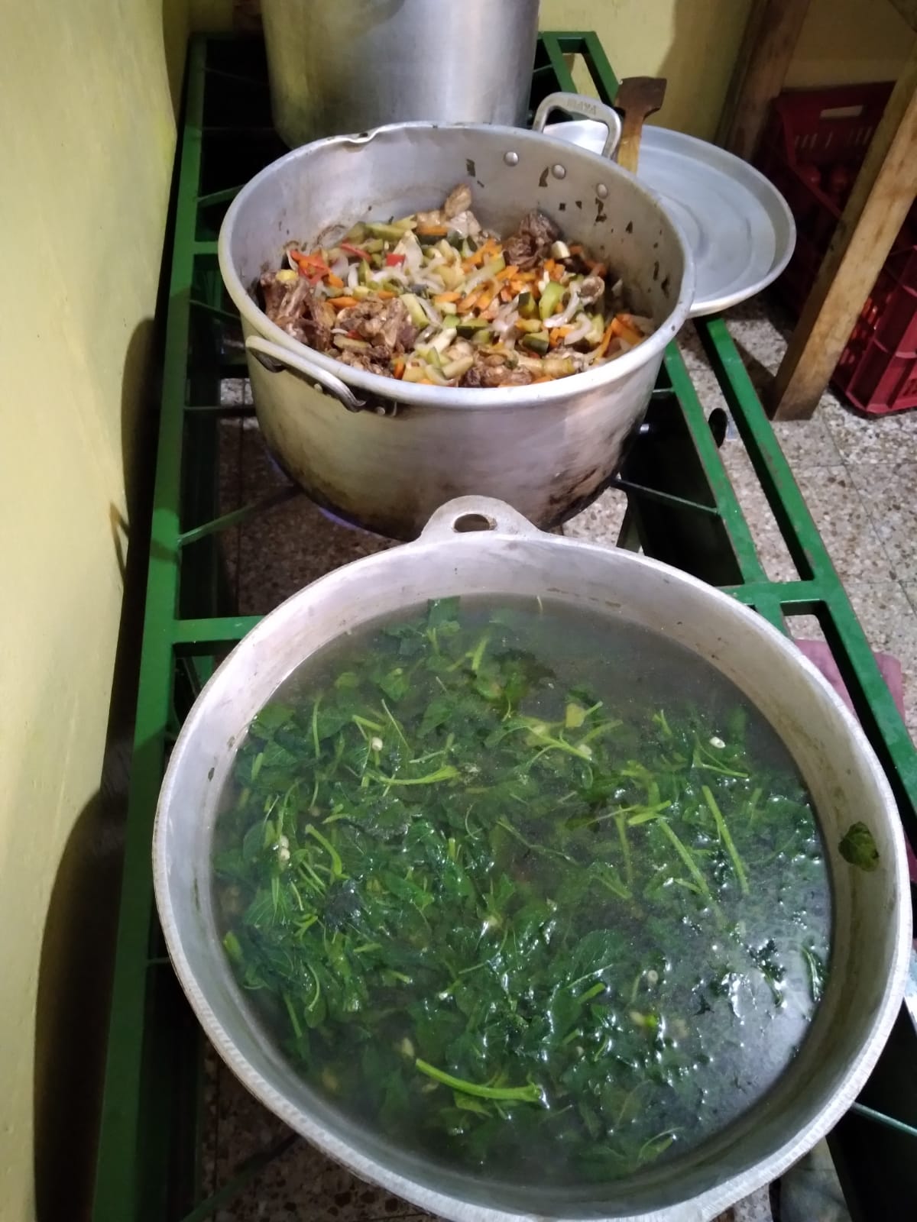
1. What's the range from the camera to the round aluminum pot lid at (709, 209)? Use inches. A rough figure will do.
Depth: 57 in.
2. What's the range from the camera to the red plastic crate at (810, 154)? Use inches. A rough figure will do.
Depth: 76 in.
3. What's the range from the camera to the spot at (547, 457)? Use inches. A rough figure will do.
Depth: 38 in.
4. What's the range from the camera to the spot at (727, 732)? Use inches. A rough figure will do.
Depth: 35 in.
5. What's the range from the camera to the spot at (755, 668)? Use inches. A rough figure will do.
Depth: 35 in.
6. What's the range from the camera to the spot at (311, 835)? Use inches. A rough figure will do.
Depth: 34 in.
